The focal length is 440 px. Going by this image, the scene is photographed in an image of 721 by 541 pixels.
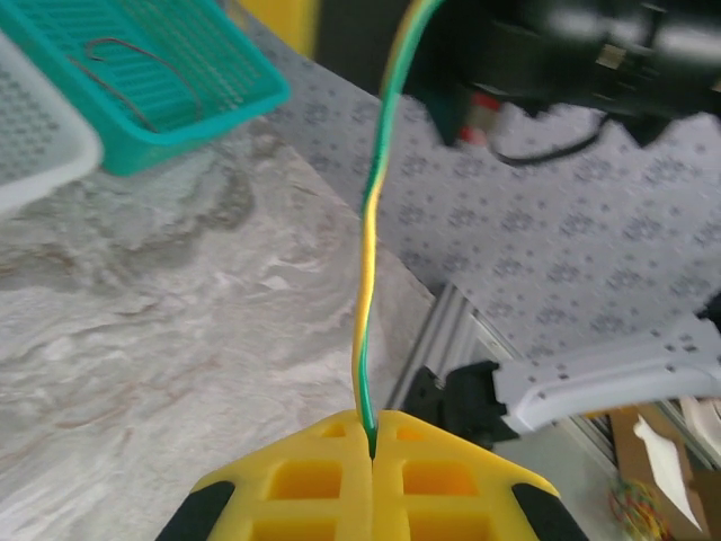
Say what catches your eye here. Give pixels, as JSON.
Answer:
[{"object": "green-yellow cable", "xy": [366, 282]}]

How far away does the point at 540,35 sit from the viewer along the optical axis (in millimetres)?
139

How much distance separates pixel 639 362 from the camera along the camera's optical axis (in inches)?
15.19

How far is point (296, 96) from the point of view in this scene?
0.728 meters

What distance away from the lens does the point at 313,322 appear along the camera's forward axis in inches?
21.39

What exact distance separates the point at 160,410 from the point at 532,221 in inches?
22.39

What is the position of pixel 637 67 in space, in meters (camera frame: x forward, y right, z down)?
(0.167, 0.104, -0.078)

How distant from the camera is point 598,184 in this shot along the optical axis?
0.623 meters

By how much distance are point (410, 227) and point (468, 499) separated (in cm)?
72.3

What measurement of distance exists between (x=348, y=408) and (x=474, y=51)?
439 millimetres

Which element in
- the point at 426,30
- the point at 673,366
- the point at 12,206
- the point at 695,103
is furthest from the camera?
the point at 673,366

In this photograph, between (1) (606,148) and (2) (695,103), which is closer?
(2) (695,103)

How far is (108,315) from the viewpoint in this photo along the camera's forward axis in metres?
0.393

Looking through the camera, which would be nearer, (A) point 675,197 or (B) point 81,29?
(B) point 81,29

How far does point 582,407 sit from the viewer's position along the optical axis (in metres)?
0.412

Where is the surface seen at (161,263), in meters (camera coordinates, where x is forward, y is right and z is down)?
(0.452, -0.210, -0.008)

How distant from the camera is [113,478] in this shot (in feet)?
1.100

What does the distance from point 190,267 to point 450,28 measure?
396 millimetres
